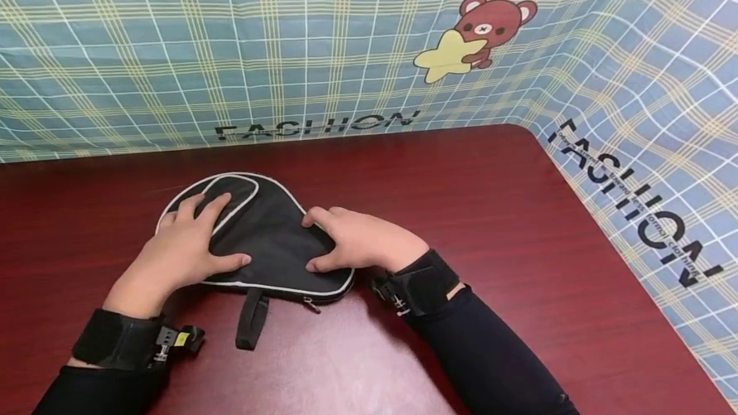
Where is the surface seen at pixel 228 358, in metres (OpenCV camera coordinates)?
(-0.164, 0.195, 0.450)

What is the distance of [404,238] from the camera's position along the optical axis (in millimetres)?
442

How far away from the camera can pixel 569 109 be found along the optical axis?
676 mm

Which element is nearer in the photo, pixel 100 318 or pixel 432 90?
pixel 100 318

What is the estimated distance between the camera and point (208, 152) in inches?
27.80

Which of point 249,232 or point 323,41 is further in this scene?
point 249,232

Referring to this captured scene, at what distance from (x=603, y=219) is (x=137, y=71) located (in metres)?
0.718

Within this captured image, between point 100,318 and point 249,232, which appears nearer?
point 100,318

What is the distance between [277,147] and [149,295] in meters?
0.419

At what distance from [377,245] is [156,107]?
34.8 centimetres

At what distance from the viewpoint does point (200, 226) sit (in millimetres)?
450

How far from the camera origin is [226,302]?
1.609 ft

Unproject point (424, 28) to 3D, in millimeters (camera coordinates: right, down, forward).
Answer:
(68, -243, 476)

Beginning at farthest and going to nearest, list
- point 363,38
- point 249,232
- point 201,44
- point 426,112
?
point 426,112 > point 249,232 > point 363,38 > point 201,44

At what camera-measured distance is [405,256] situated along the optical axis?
16.74 inches

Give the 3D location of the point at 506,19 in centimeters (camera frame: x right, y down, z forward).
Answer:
(17.2, -26.1, 49.2)

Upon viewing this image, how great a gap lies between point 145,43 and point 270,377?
428 millimetres

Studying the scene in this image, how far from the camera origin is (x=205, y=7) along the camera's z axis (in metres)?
0.378

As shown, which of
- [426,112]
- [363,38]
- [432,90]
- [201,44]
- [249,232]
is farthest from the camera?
[426,112]

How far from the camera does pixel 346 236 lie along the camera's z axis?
0.448 m

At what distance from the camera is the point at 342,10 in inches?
16.62

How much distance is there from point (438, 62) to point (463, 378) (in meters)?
0.435

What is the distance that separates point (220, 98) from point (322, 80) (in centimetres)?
13.8
